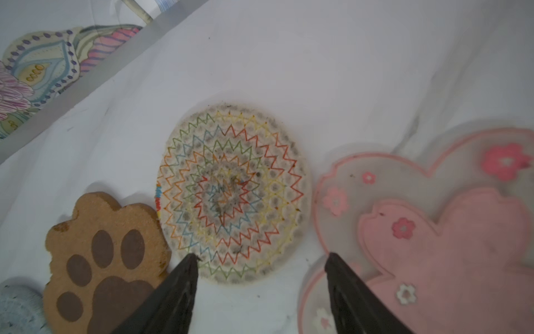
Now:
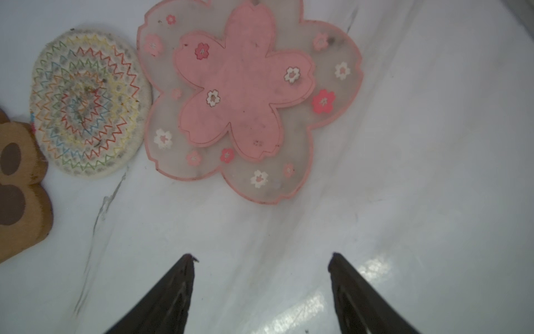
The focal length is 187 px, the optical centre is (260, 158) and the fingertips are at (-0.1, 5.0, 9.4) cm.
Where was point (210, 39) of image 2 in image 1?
[420, 217]
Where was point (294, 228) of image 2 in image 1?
out of view
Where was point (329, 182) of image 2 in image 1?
out of view
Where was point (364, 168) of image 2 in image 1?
out of view
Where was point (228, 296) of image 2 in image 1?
out of view
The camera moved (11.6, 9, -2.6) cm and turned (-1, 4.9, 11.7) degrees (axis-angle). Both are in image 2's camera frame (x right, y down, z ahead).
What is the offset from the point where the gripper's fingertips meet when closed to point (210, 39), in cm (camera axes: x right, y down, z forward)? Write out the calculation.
Same point in image 1: (420, 217)
Lens distortion: small
Without the rotation = (420, 217) rotated by (1, -4.9, -11.7) degrees = (401, 180)
Shift in x = 401 - 210 = 191 px
Pixels from centre = 401 - 260 = 141 px
Depth = (focal length · move right - pixels from centre · move ahead) / shift = (187 · 11.6 - 141 · (-2.6)) / 191 = (2169.2 - (-366.6)) / 191 = 2535.8 / 191 = 13.3 cm
Right of the camera ≈ -3.5 cm
Down from the camera ≈ -7.9 cm
From the fingertips = (right, down, depth) - fingertips = (-3.5, -7.9, 13.3) - (-0.1, 5.0, 9.4) = (-3.4, -12.9, 3.9) cm
Between the fingers? no
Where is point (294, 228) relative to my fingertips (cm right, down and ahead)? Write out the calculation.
Same point in image 1: out of view, so can't triangulate
Depth by eye ≈ 12.8 cm
Right of the camera ≈ 2.3 cm
Down from the camera ≈ 4.5 cm
From the fingertips = (right, down, depth) - fingertips = (2.3, 4.5, 12.8) - (-0.1, 5.0, 9.4) = (2.4, -0.5, 3.4) cm
Between the fingers? no
